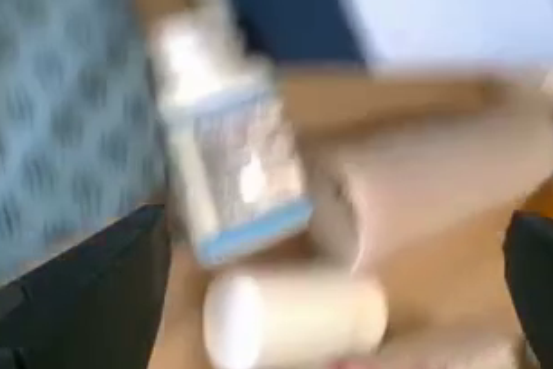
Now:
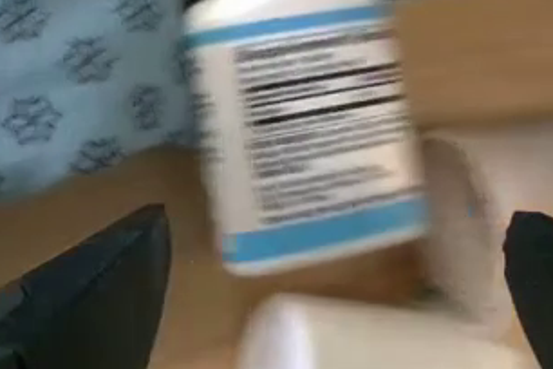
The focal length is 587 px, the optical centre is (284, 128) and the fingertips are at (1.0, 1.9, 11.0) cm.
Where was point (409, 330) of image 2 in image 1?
[313, 280]
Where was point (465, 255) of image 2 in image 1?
[336, 225]
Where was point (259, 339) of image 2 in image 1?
[218, 302]
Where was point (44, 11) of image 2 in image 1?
[79, 118]
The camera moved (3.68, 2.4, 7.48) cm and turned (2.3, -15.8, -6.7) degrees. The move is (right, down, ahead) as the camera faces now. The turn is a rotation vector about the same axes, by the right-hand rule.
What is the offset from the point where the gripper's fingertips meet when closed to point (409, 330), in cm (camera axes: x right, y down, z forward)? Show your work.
Match in image 1: (313, 280)
Lens distortion: small
Corrected for the turn = (313, 280) rotated by (-2.3, 15.8, 6.7) degrees = (462, 326)
Parallax in x = 462 − 409 = 53 px
Pixels from centre = 462 − 284 = 178 px
Depth = (focal length × move right − pixels from centre × move ahead) ÷ parallax = (587 × 3.68 − 178 × 7.48) ÷ 53 = (2160.16 − 1331.44) ÷ 53 = 828.72 ÷ 53 = 15.6 cm
Right of the camera = (x − centre x) × depth ÷ focal length = (409 − 284) × 15.6 ÷ 587 = 3.3 cm
Down from the camera = (y − centre y) × depth ÷ focal length = (330 − 128) × 15.6 ÷ 587 = 5.4 cm
From the fingertips = (right, down, depth) − fingertips = (3.3, 5.4, 15.6) − (1.0, 1.9, 11.0) = (2.3, 3.5, 4.6) cm
Would closing now pinch that exact spot? no
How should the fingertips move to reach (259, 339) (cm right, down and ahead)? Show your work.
Match in image 1: (218, 302)
Lens distortion: small
Corrected for the turn = (218, 302) rotated by (-2.3, 15.8, 6.7) degrees = (359, 329)
Parallax in x = 359 − 259 = 100 px
Pixels from centre = 359 − 284 = 75 px
Depth = (focal length × move right − pixels from centre × move ahead) ÷ parallax = (587 × 3.68 − 75 × 7.48) ÷ 100 = (2160.16 − 561) ÷ 100 = 1599.16 ÷ 100 = 16.0 cm
Right of the camera = (x − centre x) × depth ÷ focal length = (259 − 284) × 16.0 ÷ 587 = -0.7 cm
Down from the camera = (y − centre y) × depth ÷ focal length = (339 − 128) × 16.0 ÷ 587 = 5.8 cm
From the fingertips = (right, down, depth) − fingertips = (-0.7, 5.8, 16.0) − (1.0, 1.9, 11.0) = (-1.7, 3.9, 5.0) cm
Would closing now pinch that exact spot? no
